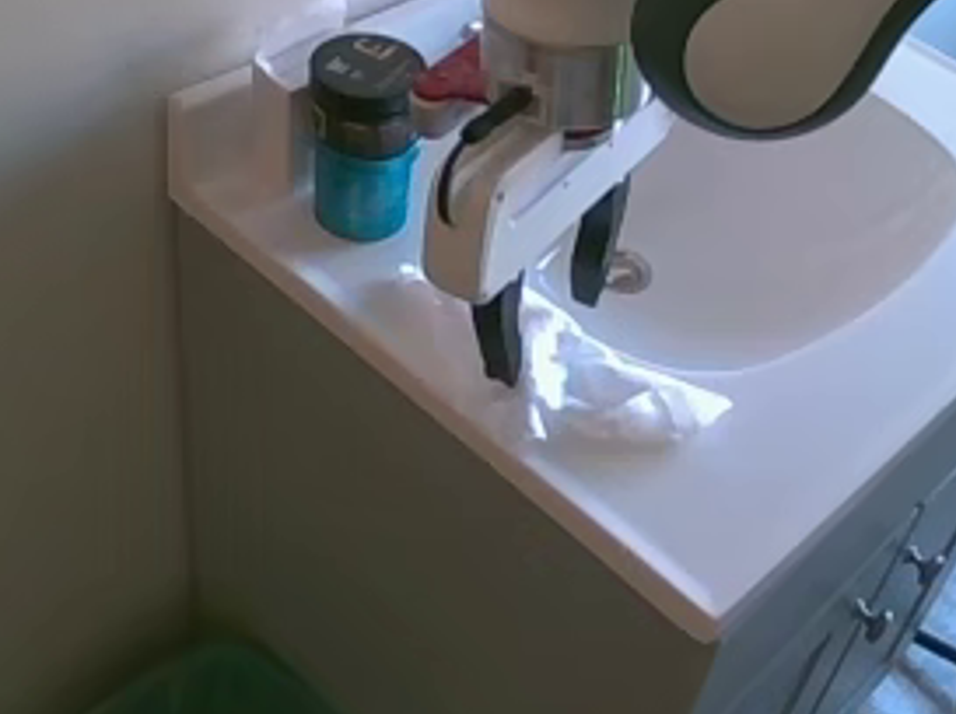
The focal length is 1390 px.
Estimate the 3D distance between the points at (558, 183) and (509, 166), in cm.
5.7
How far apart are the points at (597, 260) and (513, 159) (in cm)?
17.3
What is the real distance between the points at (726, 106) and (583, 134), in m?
0.150
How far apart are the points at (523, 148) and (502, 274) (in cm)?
6.8
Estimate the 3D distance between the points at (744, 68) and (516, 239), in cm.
18.9
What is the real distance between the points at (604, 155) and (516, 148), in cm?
8.9
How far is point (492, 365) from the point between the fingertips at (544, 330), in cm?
4.9
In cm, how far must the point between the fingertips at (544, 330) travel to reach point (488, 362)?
5.0
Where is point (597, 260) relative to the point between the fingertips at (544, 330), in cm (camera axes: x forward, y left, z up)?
0.1, -3.1, 4.1
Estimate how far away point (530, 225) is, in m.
0.702
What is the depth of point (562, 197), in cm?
72.0
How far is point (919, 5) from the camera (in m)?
0.531
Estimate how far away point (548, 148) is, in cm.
68.3
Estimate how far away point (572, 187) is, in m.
0.726
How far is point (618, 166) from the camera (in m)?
0.764
